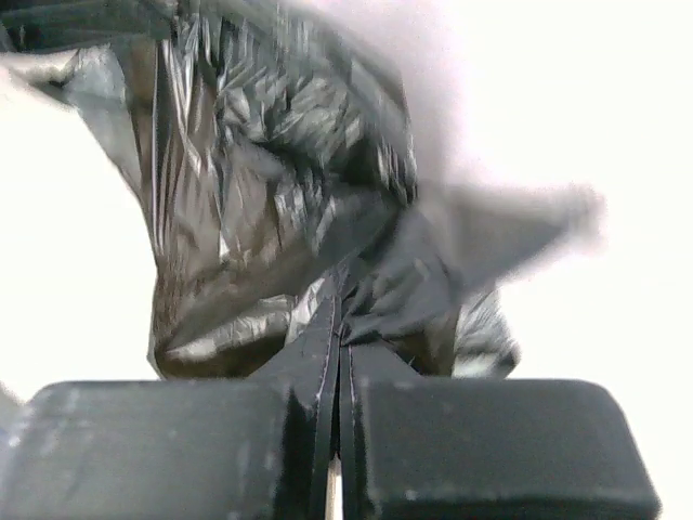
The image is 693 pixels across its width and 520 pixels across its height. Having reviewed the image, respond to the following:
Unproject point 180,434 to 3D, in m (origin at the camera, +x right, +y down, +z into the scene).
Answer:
(-0.013, 0.013, 0.031)

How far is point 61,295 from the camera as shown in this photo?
441mm

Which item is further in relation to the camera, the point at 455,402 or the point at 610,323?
the point at 610,323

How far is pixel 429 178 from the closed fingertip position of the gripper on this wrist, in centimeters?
22.2

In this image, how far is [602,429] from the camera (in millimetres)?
32

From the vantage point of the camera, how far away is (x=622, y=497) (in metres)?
0.03

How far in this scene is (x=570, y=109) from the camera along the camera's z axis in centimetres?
31.5

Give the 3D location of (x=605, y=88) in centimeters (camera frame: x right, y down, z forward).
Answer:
(18.9, -12.6, 30.8)

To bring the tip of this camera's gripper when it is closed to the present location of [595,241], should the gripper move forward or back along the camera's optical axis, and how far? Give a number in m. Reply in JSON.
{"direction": "forward", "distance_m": 0.170}

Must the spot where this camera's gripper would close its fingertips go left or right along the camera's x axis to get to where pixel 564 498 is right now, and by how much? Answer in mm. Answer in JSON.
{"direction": "right", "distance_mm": 18}

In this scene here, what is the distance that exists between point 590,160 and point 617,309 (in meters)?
0.11

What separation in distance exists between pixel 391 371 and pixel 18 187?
51.1 centimetres

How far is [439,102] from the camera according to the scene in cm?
33.6

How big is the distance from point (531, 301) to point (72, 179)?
44.7 cm

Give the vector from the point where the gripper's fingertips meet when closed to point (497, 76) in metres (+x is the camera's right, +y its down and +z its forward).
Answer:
(0.118, -0.159, 0.175)

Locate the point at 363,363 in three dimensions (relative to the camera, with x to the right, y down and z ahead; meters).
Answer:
(0.003, 0.022, 0.088)

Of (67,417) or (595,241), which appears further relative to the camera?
(595,241)

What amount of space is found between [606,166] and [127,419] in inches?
14.15

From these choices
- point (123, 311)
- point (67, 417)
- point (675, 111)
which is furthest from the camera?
point (123, 311)

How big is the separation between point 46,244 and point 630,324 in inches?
21.58

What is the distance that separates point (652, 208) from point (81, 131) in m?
0.51

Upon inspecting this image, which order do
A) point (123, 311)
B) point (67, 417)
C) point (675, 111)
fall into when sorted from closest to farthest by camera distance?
point (67, 417) → point (675, 111) → point (123, 311)

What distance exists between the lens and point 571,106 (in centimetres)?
31.4

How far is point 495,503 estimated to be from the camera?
29mm

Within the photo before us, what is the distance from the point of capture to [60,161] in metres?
0.42

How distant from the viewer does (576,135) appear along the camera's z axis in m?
0.32

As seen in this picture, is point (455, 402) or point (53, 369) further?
point (53, 369)
